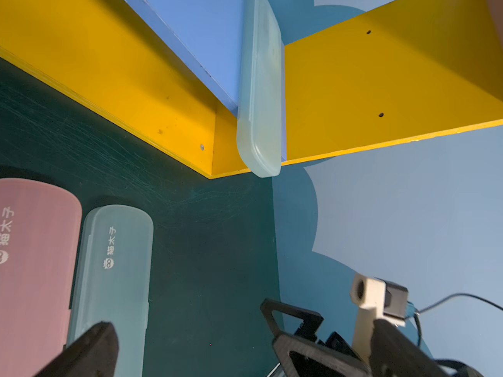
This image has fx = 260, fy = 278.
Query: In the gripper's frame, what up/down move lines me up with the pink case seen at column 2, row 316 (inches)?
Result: 3.0 down
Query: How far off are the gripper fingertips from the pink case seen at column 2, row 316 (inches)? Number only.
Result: 7.8
